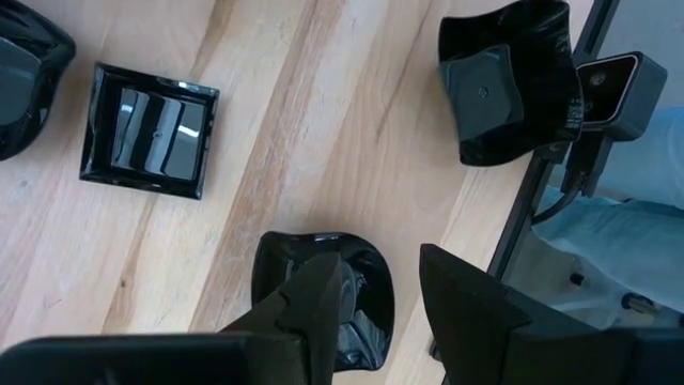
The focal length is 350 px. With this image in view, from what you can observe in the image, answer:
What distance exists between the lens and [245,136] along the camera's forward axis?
0.682ft

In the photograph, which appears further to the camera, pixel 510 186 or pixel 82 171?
pixel 510 186

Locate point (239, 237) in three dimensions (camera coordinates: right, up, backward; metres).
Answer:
(-0.065, -0.026, -0.214)

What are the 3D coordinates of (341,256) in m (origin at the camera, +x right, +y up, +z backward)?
(-0.002, -0.035, -0.203)

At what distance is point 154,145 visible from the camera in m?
0.19

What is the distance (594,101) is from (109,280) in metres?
0.31

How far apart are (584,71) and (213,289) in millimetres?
275

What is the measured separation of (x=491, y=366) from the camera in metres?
0.06

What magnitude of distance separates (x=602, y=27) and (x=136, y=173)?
32.3 centimetres

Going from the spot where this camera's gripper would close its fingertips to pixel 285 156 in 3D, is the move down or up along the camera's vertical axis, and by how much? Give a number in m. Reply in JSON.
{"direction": "up", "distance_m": 0.043}

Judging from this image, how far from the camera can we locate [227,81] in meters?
0.20

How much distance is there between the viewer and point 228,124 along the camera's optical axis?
205 mm

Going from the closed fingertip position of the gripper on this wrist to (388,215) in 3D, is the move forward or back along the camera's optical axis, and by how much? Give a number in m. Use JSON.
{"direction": "forward", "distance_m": 0.122}

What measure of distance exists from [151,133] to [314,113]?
0.307 feet

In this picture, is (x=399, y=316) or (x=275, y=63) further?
(x=399, y=316)

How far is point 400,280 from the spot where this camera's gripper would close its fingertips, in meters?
0.14

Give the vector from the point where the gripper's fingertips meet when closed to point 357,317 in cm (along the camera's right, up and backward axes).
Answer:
(-0.2, -5.5, -10.1)

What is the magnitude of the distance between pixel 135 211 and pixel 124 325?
2.76 inches

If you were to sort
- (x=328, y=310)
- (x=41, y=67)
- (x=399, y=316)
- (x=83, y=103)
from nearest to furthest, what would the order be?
(x=328, y=310) < (x=41, y=67) < (x=83, y=103) < (x=399, y=316)

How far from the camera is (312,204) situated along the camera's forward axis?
22.1 cm

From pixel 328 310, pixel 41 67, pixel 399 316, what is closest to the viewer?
pixel 328 310

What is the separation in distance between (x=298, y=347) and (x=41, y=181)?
0.695 ft

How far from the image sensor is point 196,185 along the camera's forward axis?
0.20 meters

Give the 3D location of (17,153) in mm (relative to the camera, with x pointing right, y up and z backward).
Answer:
(-164, 21, -172)

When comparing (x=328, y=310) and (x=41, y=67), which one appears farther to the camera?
(x=41, y=67)

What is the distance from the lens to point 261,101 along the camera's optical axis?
0.681ft

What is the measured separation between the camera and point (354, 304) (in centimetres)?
20.8
